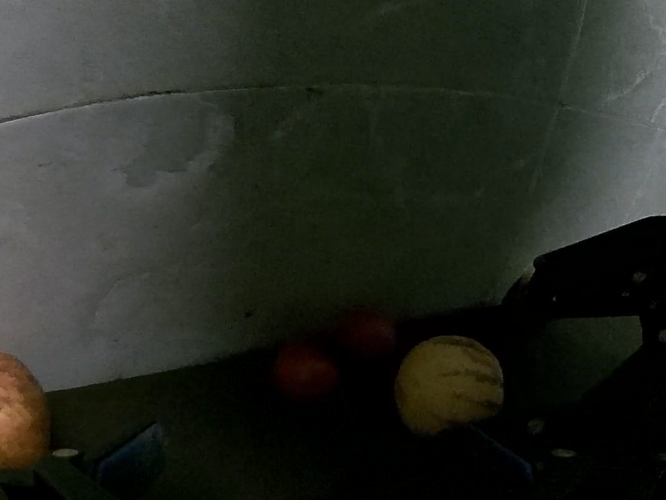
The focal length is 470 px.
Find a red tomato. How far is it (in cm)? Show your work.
Pixel: (304, 374)
Endpoints: (273, 371), (338, 371)
Apparent size = 338 - 273 = 65 px
True size ≈ 3.0 cm
Distance = focal length * true size / apparent size = 470 * 3.0 / 65 = 21.7 cm
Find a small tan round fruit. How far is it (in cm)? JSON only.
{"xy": [447, 382], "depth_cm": 18.7}
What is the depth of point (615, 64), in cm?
21.8
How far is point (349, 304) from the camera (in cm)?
27.2
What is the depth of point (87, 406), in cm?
20.3
